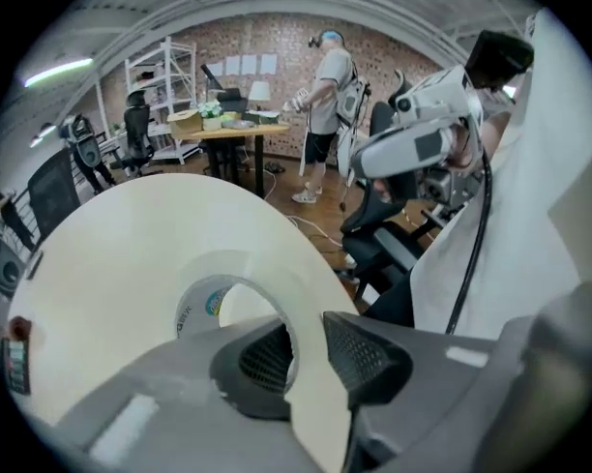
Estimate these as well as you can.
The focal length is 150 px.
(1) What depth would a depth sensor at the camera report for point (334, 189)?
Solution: 179 centimetres
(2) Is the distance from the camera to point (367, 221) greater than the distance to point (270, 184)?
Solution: no
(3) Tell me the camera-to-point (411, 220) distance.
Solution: 149 centimetres
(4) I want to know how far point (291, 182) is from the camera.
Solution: 182 centimetres
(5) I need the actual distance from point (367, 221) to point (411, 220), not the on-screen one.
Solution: 143 centimetres
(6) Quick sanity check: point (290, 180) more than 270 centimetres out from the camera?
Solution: no
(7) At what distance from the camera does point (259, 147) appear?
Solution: 114 centimetres
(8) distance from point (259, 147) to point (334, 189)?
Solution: 105 centimetres
